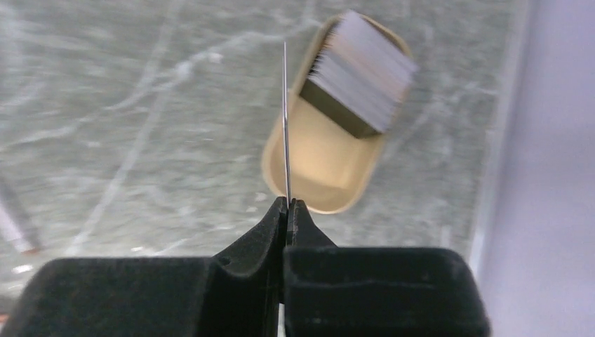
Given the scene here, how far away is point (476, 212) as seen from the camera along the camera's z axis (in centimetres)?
38.6

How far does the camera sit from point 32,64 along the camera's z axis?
0.267 metres

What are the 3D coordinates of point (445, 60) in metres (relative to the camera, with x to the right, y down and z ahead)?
(0.169, -0.126, 0.358)

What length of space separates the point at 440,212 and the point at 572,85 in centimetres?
20.8

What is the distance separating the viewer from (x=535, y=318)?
1.140 ft

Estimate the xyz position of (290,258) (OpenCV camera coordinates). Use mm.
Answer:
(-1, 10, 34)

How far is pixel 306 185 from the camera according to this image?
32.9cm

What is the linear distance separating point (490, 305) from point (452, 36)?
0.348 meters

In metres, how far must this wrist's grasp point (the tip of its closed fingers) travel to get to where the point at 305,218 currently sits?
0.038

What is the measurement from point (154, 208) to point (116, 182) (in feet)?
0.141

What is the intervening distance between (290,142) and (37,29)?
246mm

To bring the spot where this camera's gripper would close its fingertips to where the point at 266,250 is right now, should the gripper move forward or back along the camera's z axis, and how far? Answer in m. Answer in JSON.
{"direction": "back", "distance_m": 0.067}

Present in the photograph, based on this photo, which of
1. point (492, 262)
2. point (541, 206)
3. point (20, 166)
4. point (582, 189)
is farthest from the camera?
point (492, 262)

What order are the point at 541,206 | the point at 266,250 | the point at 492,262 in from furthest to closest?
1. the point at 492,262
2. the point at 541,206
3. the point at 266,250

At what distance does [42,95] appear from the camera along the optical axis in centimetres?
27.1

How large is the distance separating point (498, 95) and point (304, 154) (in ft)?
0.858

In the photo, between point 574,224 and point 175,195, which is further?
point 574,224

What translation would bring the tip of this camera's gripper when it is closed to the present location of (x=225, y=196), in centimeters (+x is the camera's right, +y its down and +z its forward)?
(-7.4, 1.2, 16.5)

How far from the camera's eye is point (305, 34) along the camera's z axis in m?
0.319

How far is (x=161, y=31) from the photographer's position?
0.288m

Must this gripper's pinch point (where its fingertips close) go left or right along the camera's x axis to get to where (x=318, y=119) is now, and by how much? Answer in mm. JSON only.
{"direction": "right", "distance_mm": 23}

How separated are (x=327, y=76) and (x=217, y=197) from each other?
16.2cm

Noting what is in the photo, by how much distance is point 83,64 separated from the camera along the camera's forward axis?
0.905 feet

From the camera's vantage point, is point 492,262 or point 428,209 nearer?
point 428,209

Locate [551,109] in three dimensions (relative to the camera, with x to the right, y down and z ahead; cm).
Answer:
(30.2, -6.9, 36.6)

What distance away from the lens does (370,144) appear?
0.314 meters
